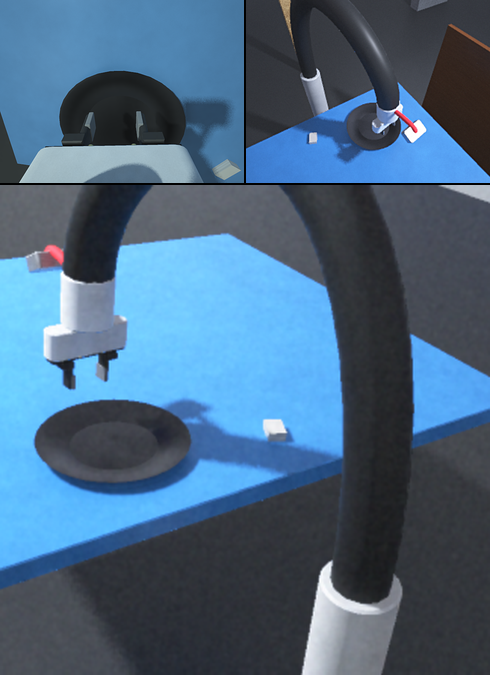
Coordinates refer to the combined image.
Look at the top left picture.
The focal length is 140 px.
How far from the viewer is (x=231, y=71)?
196 millimetres

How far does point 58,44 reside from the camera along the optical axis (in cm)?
19.4

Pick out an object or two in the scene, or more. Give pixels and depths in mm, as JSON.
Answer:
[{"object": "plate", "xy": [121, 107], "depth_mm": 231}, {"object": "block", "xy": [226, 169], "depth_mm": 272}]

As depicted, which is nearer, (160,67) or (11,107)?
(160,67)

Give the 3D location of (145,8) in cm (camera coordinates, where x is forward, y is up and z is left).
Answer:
(16.8, 9.9, -2.9)

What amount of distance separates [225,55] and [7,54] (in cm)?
30.6

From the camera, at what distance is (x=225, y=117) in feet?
0.76

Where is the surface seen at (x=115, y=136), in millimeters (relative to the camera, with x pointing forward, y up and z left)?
(262, -84, 13)

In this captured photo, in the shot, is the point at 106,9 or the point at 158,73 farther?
the point at 158,73

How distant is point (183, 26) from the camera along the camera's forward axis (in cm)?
17.4

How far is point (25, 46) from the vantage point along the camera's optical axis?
19.8 centimetres

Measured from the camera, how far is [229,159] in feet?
0.91

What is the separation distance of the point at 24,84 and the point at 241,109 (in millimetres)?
350

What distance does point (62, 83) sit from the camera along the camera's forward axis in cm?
22.2

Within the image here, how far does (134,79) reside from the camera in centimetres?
19.5

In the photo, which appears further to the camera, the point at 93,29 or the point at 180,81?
the point at 180,81

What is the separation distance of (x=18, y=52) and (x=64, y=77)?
7.1 centimetres

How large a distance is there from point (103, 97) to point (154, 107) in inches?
3.25
